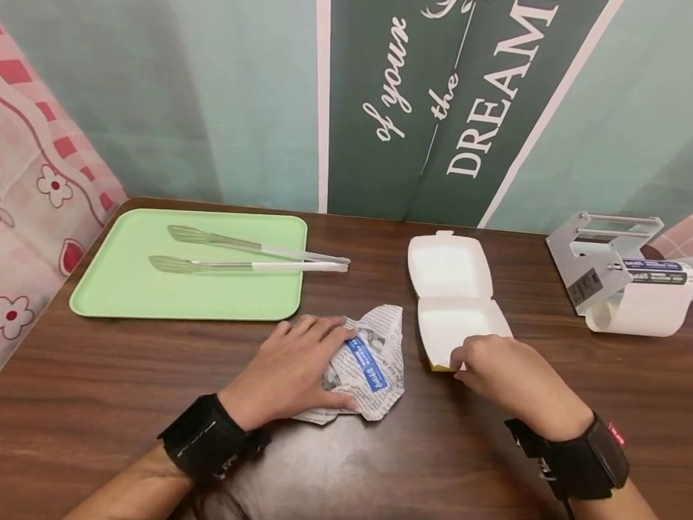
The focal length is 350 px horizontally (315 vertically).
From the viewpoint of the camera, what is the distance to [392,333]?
469 millimetres

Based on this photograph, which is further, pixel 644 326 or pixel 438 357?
pixel 644 326

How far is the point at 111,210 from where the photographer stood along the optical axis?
2.068 feet

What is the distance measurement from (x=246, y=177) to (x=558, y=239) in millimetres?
552

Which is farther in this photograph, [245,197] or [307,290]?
[245,197]

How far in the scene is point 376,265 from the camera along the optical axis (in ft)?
1.92

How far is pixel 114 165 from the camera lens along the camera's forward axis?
58.6cm

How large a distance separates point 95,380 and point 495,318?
1.718ft

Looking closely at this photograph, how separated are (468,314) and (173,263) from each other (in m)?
0.43

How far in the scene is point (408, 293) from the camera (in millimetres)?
542

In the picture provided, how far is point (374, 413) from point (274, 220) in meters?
0.36

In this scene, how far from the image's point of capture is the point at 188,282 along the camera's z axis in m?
0.51

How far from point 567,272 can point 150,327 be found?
642mm

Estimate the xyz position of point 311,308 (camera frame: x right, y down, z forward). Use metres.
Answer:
(-0.051, 0.079, 0.519)

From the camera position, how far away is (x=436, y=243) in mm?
563

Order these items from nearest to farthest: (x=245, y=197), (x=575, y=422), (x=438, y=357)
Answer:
1. (x=575, y=422)
2. (x=438, y=357)
3. (x=245, y=197)

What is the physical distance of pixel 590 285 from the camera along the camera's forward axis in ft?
1.70

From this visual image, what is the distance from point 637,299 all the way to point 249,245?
56.6 centimetres

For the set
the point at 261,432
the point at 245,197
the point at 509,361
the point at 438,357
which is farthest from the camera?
the point at 245,197

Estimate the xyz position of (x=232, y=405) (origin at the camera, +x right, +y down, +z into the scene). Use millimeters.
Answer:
(-106, 151, 333)

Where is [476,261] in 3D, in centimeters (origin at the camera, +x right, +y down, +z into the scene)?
(20.7, 0.2, 55.1)

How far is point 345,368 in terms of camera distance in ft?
1.38

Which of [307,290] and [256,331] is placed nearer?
[256,331]
